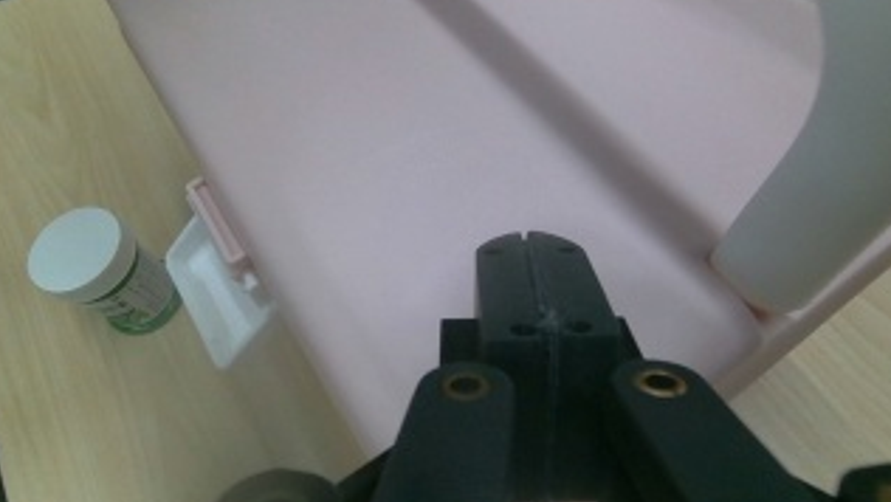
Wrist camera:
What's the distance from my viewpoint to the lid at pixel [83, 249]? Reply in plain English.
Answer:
Relative to the camera, the lid at pixel [83, 249] sits at a depth of 25.6 cm.
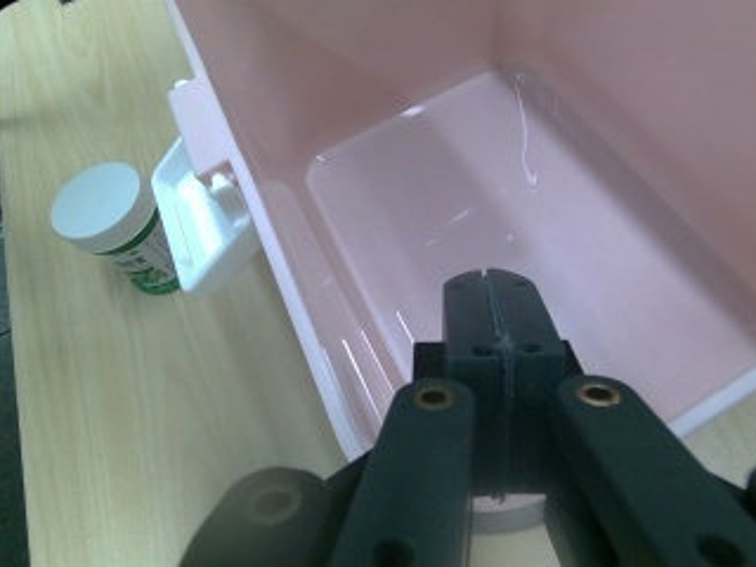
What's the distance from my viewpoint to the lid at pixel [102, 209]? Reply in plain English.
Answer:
Relative to the camera, the lid at pixel [102, 209] sits at a depth of 21.7 cm.
